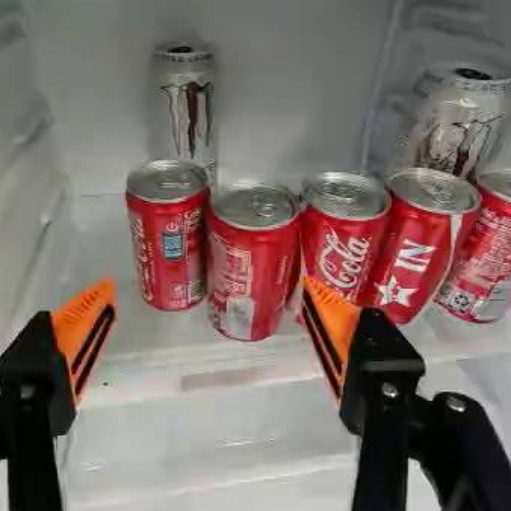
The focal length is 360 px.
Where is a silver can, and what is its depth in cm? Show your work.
Pixel: (182, 120)
Edges: (153, 114), (213, 114)
Apparent size = 213 - 153 = 60 px
Actual size ~ 5.9 cm
Distance from the camera = focal length * actual size / apparent size = 360 * 5.9 / 60 = 35.4 cm
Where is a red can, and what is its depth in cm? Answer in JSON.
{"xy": [168, 188], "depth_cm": 23.2}
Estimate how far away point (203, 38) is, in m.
0.36
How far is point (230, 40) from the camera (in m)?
0.37
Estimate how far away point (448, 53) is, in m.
0.32
